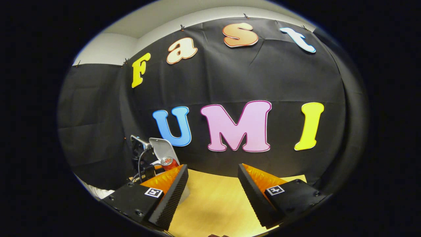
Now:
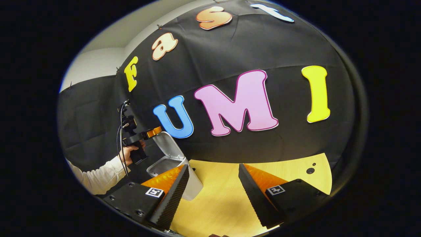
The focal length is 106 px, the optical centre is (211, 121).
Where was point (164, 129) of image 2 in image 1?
[160, 134]
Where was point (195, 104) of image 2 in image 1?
[199, 119]
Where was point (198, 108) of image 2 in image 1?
[200, 123]
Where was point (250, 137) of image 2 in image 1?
[242, 156]
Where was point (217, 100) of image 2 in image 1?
[221, 120]
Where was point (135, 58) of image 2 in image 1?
[148, 54]
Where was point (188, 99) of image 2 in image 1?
[193, 112]
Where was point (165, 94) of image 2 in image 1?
[170, 102]
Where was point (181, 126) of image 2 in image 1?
[179, 135]
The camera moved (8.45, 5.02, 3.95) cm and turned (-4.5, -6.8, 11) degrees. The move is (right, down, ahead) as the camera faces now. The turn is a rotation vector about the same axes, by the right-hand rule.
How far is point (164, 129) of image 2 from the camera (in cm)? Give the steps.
Match in image 1: (160, 134)
Lens distortion: too large to triangulate
Depth ≈ 83.5 cm
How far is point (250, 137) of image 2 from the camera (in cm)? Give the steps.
Match in image 1: (242, 156)
Lens distortion: too large to triangulate
Depth ≈ 55.1 cm
